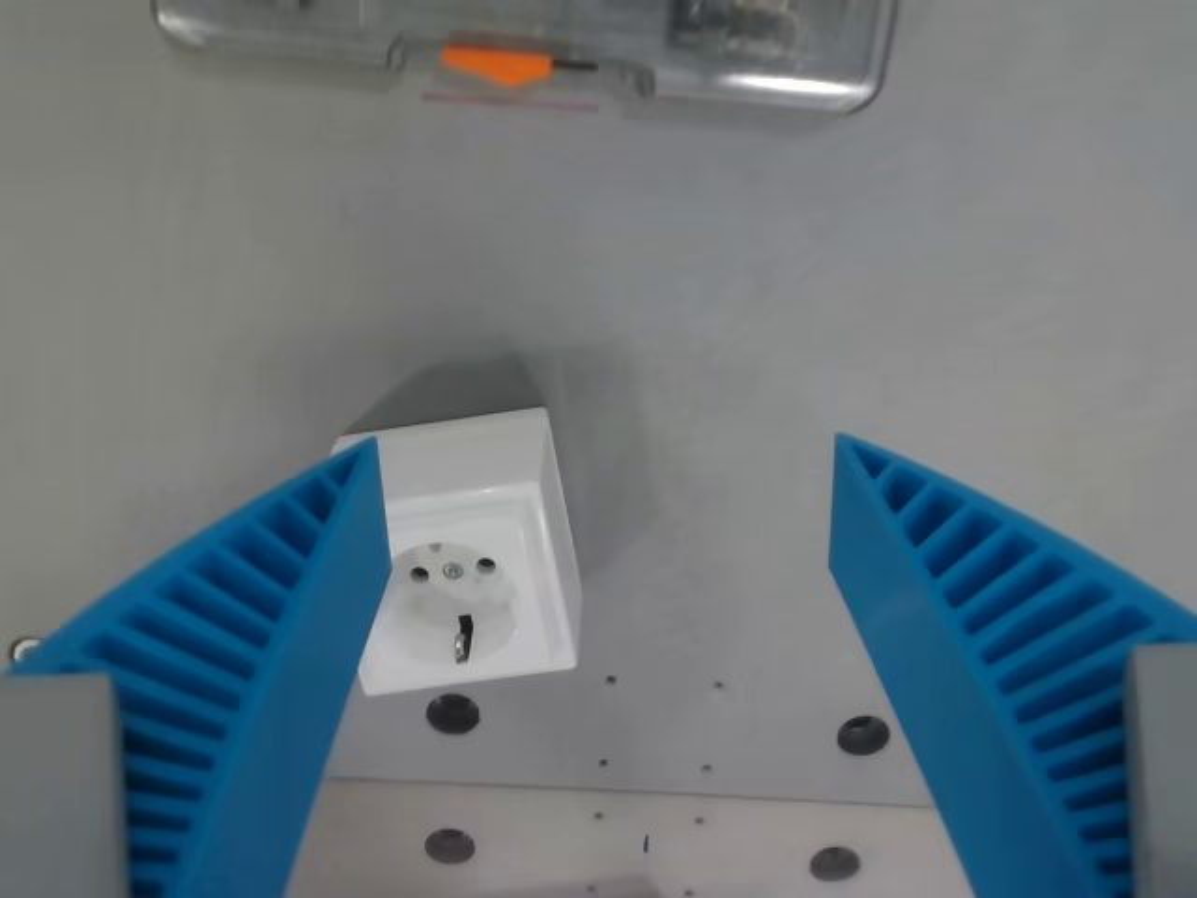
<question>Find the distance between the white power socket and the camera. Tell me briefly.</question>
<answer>319mm or so.</answer>
